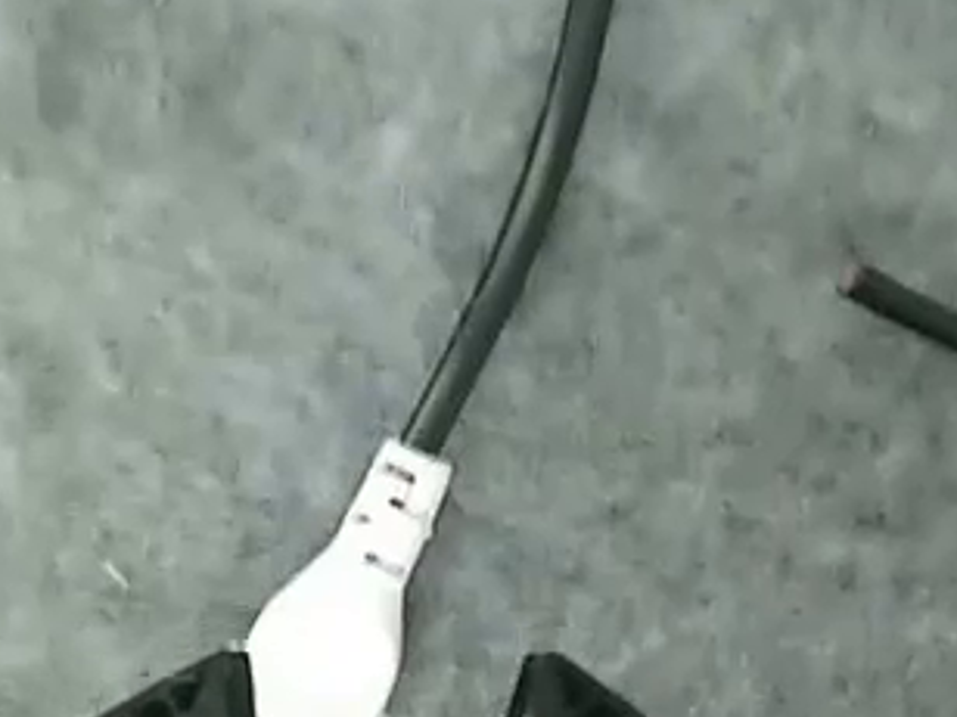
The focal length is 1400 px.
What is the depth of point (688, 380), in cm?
18.2
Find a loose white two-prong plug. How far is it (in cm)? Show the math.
Position in the image: (343, 628)
Opposite edges: (253, 625), (401, 660)
Size in pixels = sqrt((401 - 253)^2 + (660 - 625)^2) = 152 px
Physical size: about 2.0 cm
Distance from the camera = focal length * physical size / size in pixels = 1400 * 2.0 / 152 = 18.4 cm
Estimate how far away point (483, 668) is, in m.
0.19
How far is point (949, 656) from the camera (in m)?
0.19
